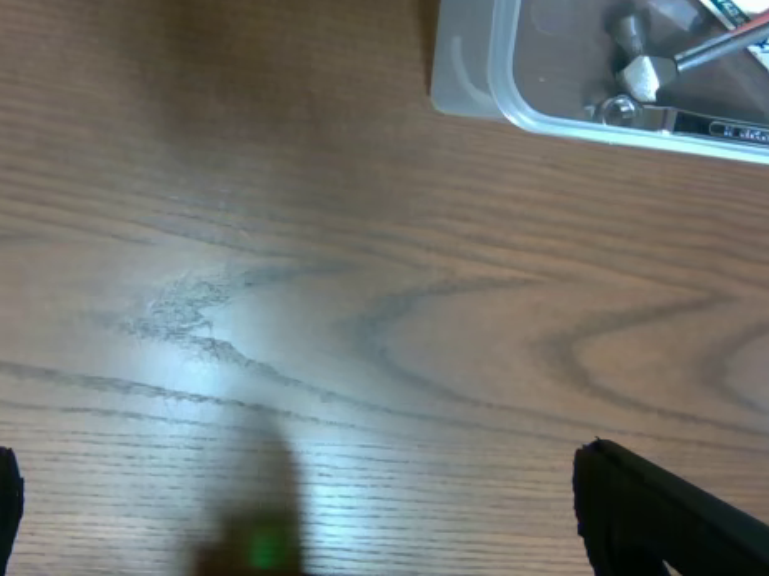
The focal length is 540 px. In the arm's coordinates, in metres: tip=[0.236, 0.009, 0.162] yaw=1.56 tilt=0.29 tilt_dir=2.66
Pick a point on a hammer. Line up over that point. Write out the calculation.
Hammer: pixel (649, 74)
Going straight down, the gripper lands at: (266, 274)
Error right in the image ≈ 0.183 m
Error up in the image ≈ 0.097 m
Image right, in the arm's axes = (cos(yaw), sin(yaw)) = (cos(1.56), sin(1.56)) = (0.011, 1.000)
Image up, in the arm's axes = (-sin(yaw), cos(yaw)) = (-1.000, 0.011)
Move = error right × image right + error up × image up = 0.183 × (0.011, 1.000) + 0.097 × (-1.000, 0.011) = (-0.095, 0.184) m
Goal = tip + move = (0.236, 0.009) + (-0.095, 0.184) = (0.141, 0.193) m
Length of the move = √((-0.095)² + 0.184²) = 0.207 m
Lined up before moving (within 0.02 m)? 0.207 ≥ 0.02, so no
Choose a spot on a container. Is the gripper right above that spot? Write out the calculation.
Container: pixel (528, 57)
Going straight down, the gripper lands at: (266, 274)
Error right in the image ≈ 0.125 m
Error up in the image ≈ 0.104 m
Image right, in the arm's axes = (cos(yaw), sin(yaw)) = (cos(1.56), sin(1.56)) = (0.011, 1.000)
Image up, in the arm's axes = (-sin(yaw), cos(yaw)) = (-1.000, 0.011)
Move = error right × image right + error up × image up = 0.125 × (0.011, 1.000) + 0.104 × (-1.000, 0.011) = (-0.103, 0.126) m
Goal = tip + move = (0.236, 0.009) + (-0.103, 0.126) = (0.133, 0.135) m
Length of the move = √((-0.103)² + 0.126²) = 0.163 m
Lined up (within 0.02 m)? 0.163 ≥ 0.02, so no
